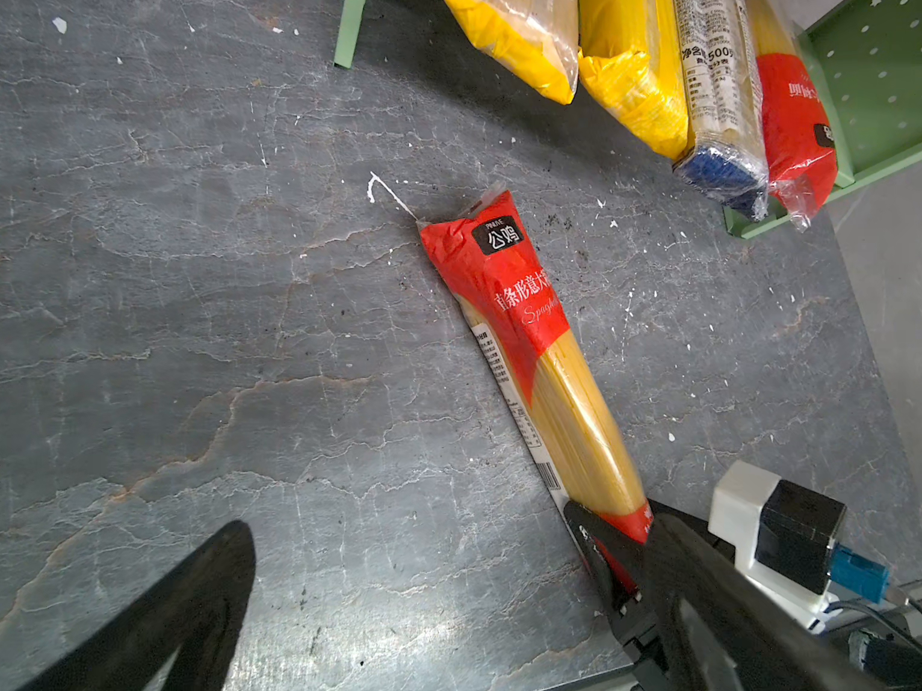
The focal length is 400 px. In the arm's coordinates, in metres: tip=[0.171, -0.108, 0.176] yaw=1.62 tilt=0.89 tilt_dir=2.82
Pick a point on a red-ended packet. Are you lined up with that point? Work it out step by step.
Red-ended packet: at (482, 255)
Where the gripper would land, going straight down: (331, 504)
Error right in the image ≈ 0.076 m
Error up in the image ≈ 0.143 m
Image right, in the arm's axes = (cos(yaw), sin(yaw)) = (cos(1.62), sin(1.62)) = (-0.049, 0.999)
Image up, in the arm's axes = (-sin(yaw), cos(yaw)) = (-0.999, -0.049)
Move = error right × image right + error up × image up = 0.076 × (-0.049, 0.999) + 0.143 × (-0.999, -0.049) = (-0.147, 0.069) m
Goal = tip + move = (0.171, -0.108) + (-0.147, 0.069) = (0.024, -0.039) m
Distance to move = √((-0.147)² + 0.069²) = 0.162 m
Lined up (within 0.02 m)? 0.162 ≥ 0.02, so no
